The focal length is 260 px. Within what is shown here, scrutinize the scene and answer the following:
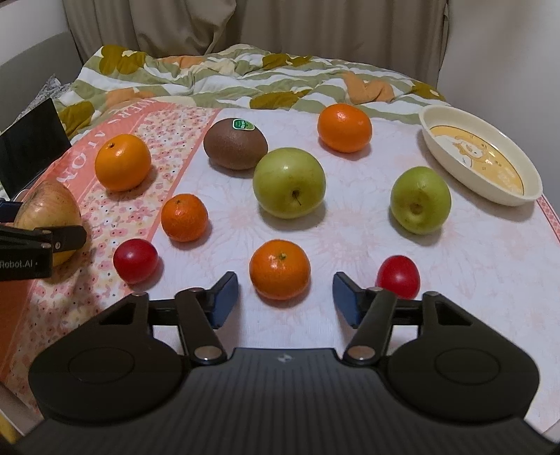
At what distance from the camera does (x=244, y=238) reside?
19.2 centimetres

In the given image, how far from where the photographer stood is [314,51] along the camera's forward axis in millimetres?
1211

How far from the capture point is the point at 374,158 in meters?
0.265

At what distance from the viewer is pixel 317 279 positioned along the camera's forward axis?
0.171m

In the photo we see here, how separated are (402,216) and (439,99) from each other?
1.031m

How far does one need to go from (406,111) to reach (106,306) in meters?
0.917

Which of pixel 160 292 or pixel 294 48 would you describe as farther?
pixel 294 48

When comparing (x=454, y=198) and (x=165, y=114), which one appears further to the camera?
(x=165, y=114)

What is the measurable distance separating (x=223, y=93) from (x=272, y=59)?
0.419 meters

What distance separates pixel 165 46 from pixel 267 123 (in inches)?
48.94

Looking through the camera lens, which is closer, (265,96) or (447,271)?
(447,271)

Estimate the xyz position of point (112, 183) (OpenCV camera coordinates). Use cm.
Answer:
(-15.7, -2.9, 20.2)

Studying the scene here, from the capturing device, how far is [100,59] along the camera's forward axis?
0.756 meters

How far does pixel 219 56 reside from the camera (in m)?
1.028

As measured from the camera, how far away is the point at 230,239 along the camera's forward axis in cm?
19.1

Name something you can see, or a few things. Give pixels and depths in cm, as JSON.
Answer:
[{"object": "kiwi", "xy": [237, 142], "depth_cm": 22.0}, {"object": "small red fruit", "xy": [399, 277], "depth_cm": 14.9}, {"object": "small orange mandarin", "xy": [280, 269], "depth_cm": 14.6}, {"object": "cream oval dish", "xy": [480, 153], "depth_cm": 28.6}]

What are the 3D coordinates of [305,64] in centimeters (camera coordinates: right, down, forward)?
(9.5, -65.1, 99.3)

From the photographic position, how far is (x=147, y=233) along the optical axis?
191mm
